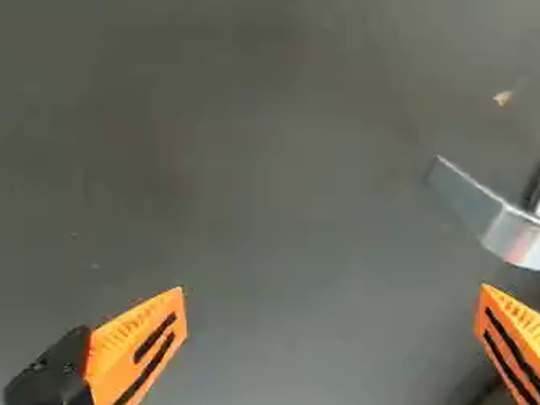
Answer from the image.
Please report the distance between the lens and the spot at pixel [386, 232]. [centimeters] 22.0 cm
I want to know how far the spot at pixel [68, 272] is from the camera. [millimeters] 240 mm
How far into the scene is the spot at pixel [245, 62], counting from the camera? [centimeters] 16.8 cm
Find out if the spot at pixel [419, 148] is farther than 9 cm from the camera Yes
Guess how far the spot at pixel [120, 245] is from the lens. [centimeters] 22.7 cm
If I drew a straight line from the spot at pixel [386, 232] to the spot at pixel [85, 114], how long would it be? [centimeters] 16.3 cm
